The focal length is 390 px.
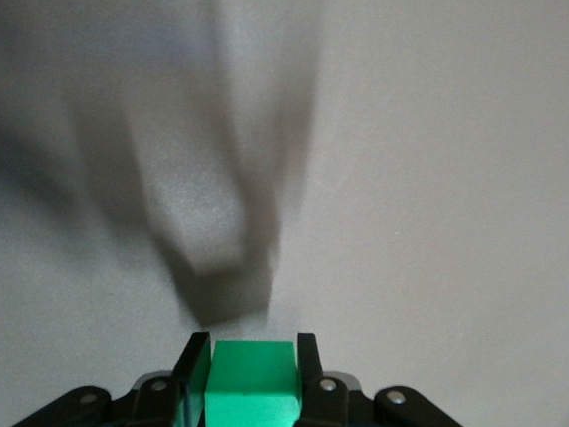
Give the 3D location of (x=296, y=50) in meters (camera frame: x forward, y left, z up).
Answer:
(0.135, -0.004, 0.056)

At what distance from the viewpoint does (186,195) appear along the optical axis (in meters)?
0.15

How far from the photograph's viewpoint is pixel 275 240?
0.18 meters

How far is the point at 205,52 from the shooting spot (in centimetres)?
12.8

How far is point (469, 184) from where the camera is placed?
18.7cm

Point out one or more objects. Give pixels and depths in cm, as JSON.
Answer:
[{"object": "green cube", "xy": [249, 396], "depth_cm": 13.1}]

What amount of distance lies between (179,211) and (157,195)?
11 millimetres

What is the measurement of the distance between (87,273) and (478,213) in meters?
0.19

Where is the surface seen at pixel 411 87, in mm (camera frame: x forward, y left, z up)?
(154, -50, 49)

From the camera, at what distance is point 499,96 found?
6.50 inches

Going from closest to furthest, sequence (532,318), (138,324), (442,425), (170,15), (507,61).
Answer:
(442,425) → (170,15) → (507,61) → (138,324) → (532,318)

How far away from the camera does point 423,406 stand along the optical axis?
0.10 metres

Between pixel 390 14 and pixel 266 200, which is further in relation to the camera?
pixel 266 200

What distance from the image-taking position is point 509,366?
11.29 inches

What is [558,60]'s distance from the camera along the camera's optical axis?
16.3cm

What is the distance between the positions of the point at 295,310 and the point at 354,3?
0.14 m

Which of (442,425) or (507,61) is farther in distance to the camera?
(507,61)

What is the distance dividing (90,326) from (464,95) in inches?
7.57
